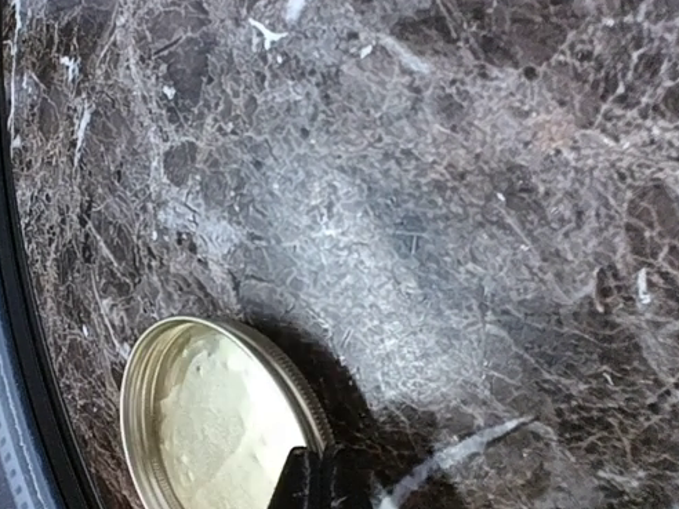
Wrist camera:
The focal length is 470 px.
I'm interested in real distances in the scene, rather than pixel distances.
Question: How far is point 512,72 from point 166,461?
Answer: 15.1 centimetres

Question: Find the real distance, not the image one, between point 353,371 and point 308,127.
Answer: 6.3 centimetres

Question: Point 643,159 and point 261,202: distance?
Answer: 9.6 centimetres

